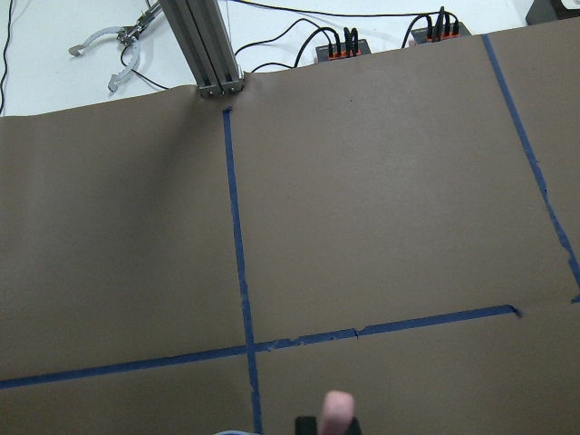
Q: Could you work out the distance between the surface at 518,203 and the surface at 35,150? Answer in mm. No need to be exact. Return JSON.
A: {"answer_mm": 690}
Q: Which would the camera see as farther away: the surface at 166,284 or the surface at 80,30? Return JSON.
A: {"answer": "surface at 80,30"}
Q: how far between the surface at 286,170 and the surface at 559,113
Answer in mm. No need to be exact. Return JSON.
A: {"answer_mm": 377}
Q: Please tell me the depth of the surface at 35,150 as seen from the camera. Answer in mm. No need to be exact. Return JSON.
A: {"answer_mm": 638}
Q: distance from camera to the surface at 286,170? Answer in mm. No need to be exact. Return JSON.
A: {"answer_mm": 579}
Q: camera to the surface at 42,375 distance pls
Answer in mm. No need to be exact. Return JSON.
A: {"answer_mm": 514}
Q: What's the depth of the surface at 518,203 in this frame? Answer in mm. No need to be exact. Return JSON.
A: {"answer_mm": 527}
